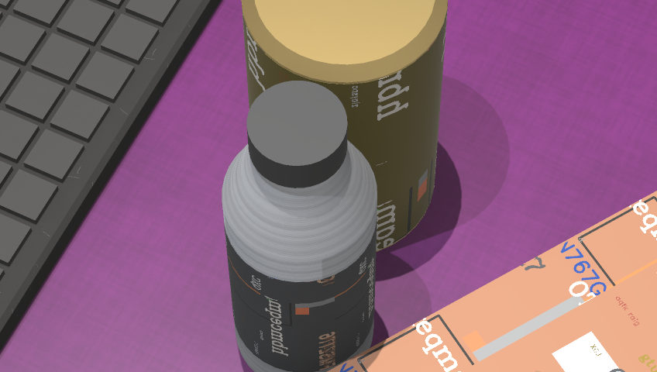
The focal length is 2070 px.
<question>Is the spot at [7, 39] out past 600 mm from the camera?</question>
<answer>yes</answer>
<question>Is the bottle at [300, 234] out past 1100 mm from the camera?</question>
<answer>no</answer>
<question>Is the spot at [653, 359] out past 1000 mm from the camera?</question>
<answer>no</answer>
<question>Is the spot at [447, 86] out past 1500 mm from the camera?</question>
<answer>no</answer>
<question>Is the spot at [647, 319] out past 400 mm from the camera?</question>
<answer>yes</answer>
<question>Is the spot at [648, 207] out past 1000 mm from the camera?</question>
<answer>no</answer>
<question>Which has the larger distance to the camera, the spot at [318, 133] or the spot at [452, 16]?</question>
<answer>the spot at [452, 16]</answer>
